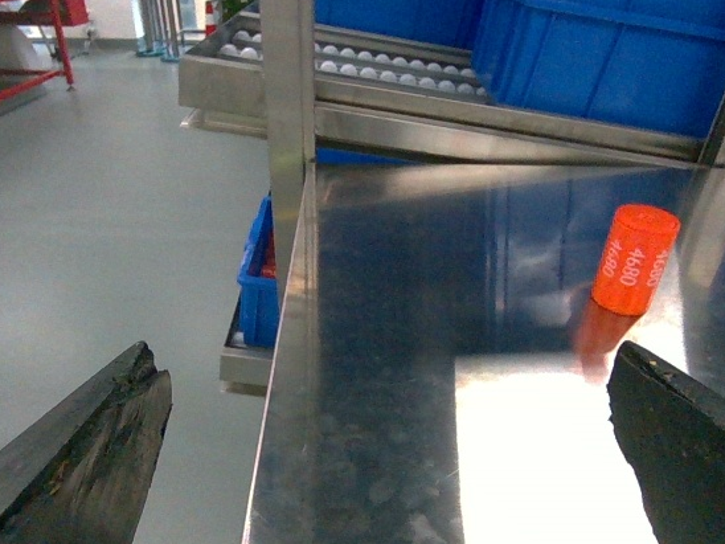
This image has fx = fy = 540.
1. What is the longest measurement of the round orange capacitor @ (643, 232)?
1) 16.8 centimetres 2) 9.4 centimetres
2
